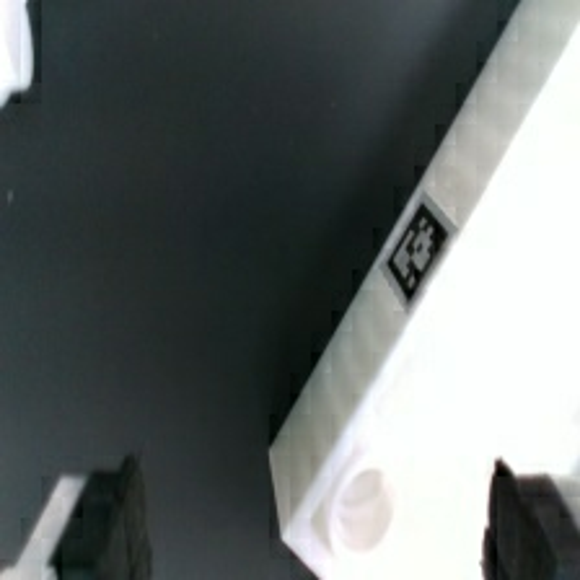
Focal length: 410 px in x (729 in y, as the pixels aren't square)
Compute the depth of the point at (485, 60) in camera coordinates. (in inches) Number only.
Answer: 6.4
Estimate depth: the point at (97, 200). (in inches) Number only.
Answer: 5.7
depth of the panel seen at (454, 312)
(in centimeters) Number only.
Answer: 18.7
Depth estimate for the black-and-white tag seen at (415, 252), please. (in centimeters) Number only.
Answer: 15.8
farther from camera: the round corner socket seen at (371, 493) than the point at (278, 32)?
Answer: Yes.
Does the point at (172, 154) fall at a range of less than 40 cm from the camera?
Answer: Yes.
